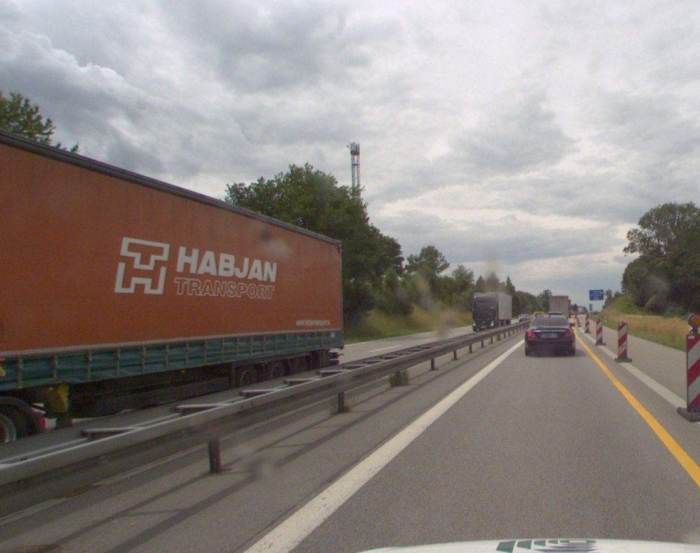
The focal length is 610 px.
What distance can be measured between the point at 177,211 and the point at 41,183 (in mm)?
2768

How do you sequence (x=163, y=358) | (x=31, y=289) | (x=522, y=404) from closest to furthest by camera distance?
(x=31, y=289), (x=522, y=404), (x=163, y=358)

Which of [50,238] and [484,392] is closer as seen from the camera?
[50,238]

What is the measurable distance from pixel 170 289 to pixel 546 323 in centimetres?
1236

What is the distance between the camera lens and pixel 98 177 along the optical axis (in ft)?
33.3

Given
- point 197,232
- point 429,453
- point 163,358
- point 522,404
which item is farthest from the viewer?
point 197,232

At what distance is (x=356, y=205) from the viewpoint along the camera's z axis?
50.1 metres

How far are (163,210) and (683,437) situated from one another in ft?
29.4

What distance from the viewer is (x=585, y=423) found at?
766 centimetres

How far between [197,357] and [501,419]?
19.5 feet

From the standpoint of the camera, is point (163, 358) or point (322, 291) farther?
point (322, 291)

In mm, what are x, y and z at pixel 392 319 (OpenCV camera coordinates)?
(5176, 4629, 67770)

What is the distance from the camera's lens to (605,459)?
573cm

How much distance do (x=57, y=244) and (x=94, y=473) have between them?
16.3 ft

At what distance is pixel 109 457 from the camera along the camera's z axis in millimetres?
5385

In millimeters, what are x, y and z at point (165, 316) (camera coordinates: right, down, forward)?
(-2782, 677, 11365)

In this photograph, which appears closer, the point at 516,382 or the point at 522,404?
the point at 522,404

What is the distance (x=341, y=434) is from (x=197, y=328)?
4522mm

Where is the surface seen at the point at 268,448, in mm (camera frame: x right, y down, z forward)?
(-930, 2206, 8443)

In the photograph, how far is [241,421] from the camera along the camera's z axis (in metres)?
7.12

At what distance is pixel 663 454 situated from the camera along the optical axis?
18.5ft

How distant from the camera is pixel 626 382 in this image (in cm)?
1191

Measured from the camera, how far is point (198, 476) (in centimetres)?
727
